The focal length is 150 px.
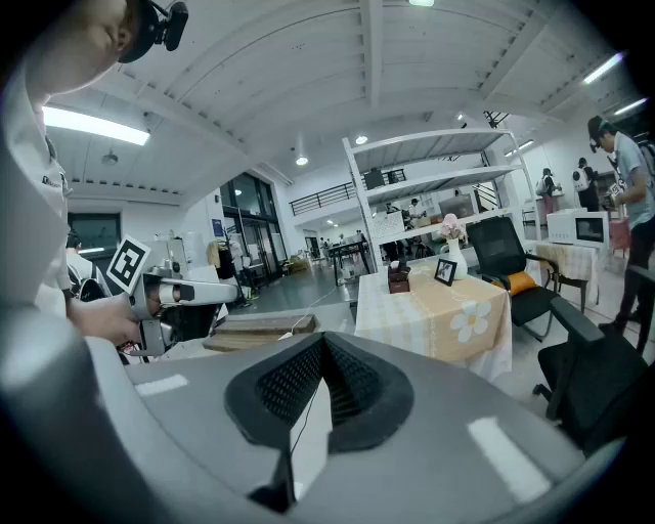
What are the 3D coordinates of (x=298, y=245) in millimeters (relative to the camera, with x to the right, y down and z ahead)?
(-1107, -496, 6601)

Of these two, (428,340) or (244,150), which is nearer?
(428,340)

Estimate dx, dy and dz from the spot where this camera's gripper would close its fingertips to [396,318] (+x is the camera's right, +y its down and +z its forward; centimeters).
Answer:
(27.4, 17.7, 41.3)

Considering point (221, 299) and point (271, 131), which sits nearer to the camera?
point (221, 299)

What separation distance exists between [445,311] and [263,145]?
277.3cm

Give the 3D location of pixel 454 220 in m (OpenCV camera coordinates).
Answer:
(0.611, -0.169, 0.589)

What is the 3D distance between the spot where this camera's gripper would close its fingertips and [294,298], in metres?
2.851

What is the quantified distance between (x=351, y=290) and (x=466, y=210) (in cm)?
191.4

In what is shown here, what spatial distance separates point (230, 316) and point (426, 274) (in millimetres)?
3107

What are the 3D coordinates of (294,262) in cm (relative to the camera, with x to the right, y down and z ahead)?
(-112.5, 22.2, 577.9)

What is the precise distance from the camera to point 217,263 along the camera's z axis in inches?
109.72

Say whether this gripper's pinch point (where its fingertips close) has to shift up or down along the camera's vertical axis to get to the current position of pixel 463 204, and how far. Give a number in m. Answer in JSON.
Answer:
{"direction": "up", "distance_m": 0.619}

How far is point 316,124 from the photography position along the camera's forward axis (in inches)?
72.20

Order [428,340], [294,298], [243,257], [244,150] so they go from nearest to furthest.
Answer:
1. [428,340]
2. [244,150]
3. [294,298]
4. [243,257]

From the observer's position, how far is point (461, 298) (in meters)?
0.477

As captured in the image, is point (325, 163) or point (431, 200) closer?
point (431, 200)

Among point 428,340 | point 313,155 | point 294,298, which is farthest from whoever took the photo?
point 313,155

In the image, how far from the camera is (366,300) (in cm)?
76.6

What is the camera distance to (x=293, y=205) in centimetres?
695.2

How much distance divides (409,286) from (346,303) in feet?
4.216

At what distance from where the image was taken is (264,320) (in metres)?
2.244

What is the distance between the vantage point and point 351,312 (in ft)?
6.123

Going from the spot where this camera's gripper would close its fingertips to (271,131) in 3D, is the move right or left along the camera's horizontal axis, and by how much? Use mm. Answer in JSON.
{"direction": "left", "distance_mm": 730}

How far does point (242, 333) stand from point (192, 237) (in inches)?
77.65

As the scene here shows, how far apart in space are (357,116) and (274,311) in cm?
322.0

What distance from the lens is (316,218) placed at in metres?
6.696

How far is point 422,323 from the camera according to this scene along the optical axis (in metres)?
0.461
